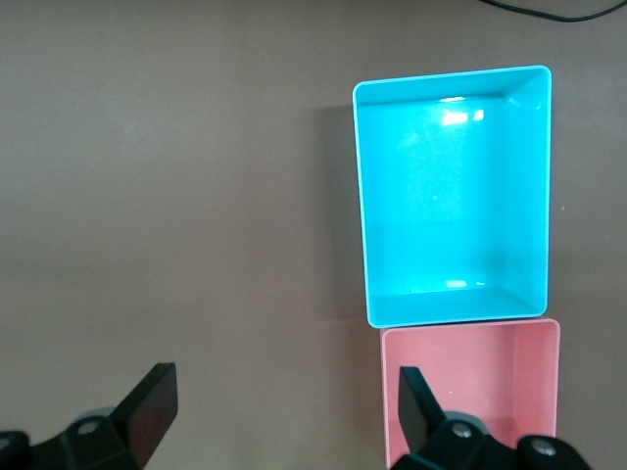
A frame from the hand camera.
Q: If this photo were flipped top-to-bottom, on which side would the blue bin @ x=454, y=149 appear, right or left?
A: right
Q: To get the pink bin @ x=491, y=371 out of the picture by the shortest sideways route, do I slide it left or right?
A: right
